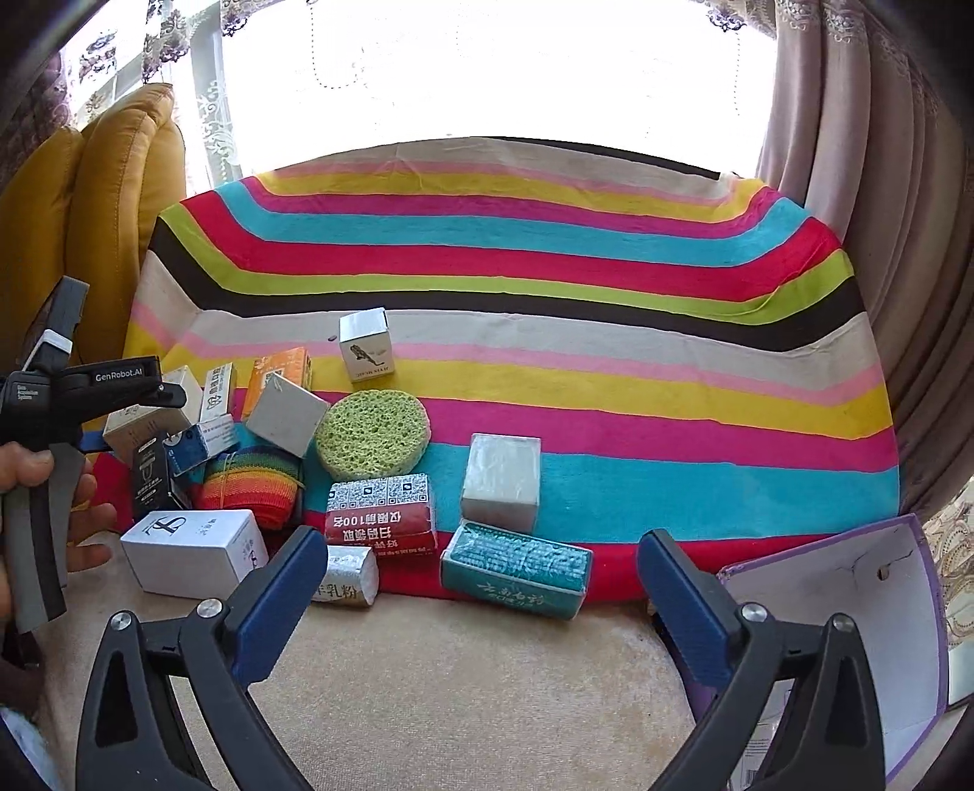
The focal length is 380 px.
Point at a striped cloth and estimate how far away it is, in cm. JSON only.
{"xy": [677, 333], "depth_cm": 34.9}
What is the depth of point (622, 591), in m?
0.192
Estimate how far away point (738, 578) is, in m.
0.178
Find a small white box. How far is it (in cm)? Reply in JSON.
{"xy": [502, 482], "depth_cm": 19.3}
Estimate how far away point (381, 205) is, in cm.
48.8
